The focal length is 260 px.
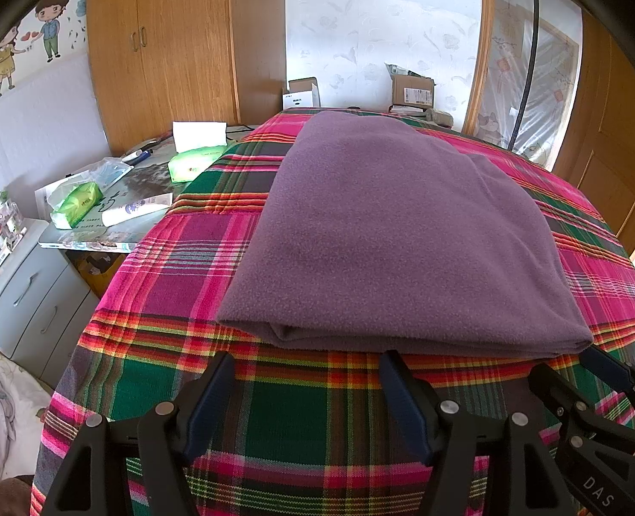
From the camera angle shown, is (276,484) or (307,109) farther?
(307,109)

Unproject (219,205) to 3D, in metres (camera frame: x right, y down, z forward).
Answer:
(-0.082, -0.046, 0.209)

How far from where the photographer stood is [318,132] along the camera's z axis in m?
0.179

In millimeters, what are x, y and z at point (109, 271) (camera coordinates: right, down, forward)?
(-786, 30, 770)

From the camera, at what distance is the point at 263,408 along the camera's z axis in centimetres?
10.2

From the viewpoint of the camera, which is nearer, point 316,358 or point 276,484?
point 276,484

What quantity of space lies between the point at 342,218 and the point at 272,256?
37 mm

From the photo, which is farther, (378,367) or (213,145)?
(213,145)

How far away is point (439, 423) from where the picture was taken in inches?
2.51

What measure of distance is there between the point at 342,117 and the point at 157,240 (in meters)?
0.182

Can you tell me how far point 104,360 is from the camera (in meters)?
0.107

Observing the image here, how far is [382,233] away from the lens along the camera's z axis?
0.116 meters

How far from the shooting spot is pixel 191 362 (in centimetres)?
11.5

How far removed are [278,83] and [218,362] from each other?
133.9cm

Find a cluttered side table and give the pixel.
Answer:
(109, 204)

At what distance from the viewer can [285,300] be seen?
101 mm

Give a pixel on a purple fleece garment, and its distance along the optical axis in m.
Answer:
(396, 242), 0.113 m

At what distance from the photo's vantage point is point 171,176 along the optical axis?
0.523m

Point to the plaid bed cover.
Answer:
[293, 413]

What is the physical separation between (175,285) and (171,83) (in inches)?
40.14
